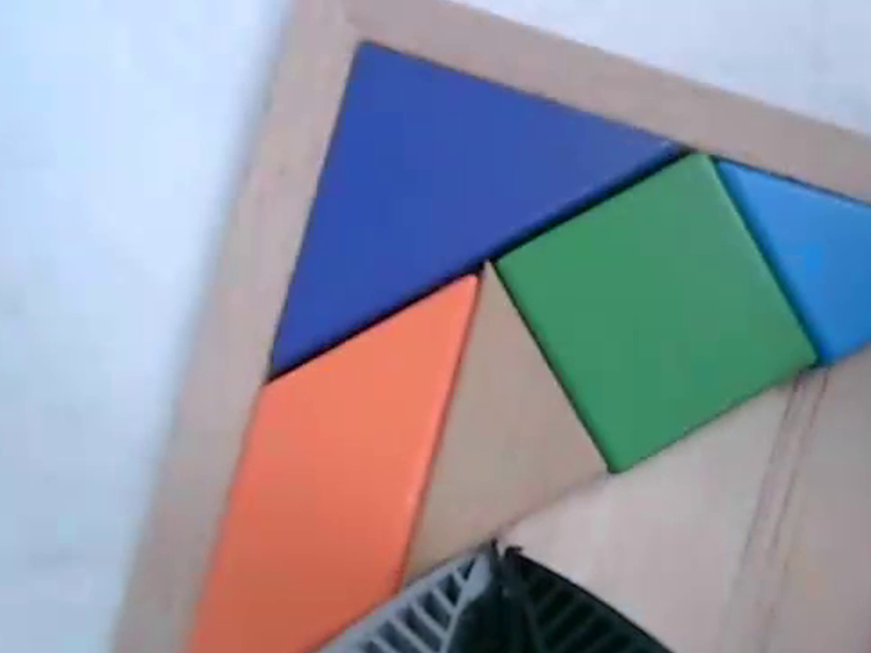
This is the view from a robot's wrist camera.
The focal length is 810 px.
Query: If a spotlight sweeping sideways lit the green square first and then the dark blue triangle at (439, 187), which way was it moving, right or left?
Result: left
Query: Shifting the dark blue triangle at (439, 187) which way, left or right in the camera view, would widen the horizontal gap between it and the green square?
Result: left
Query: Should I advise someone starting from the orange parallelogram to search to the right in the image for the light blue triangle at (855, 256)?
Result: yes
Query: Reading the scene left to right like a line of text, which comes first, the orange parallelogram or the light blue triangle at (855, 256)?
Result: the orange parallelogram
